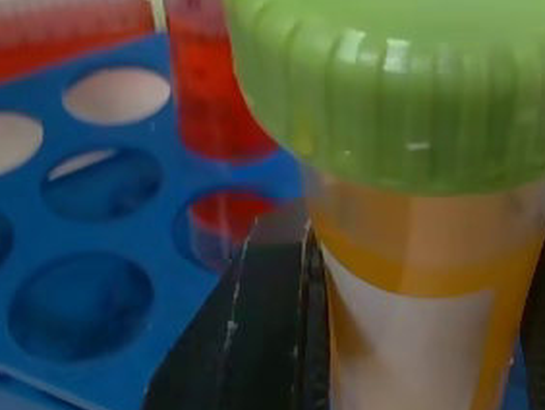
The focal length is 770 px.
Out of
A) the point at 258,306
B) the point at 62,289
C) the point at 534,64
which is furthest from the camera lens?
the point at 62,289

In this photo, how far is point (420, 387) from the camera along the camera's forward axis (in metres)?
0.086

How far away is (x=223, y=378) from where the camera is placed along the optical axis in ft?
0.216

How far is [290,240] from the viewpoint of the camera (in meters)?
0.081

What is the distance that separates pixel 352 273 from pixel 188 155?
0.409ft

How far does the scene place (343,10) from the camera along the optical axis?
5.4cm

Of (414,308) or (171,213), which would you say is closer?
(414,308)

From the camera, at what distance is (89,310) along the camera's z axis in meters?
0.165

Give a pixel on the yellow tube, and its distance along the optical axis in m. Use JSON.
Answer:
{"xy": [437, 285], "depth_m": 0.070}

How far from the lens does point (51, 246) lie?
0.173 meters

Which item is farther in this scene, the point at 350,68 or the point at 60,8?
the point at 60,8

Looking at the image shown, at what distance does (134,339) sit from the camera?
0.156m

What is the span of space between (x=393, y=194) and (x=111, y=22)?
0.242 m

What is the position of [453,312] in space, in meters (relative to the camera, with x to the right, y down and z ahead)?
(0.018, 0.010, 0.073)

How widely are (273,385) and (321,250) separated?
0.063ft

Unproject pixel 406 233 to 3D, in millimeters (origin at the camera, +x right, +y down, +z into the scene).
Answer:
(12, 2, 65)

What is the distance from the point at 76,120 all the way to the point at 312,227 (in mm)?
135

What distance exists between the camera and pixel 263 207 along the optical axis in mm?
183
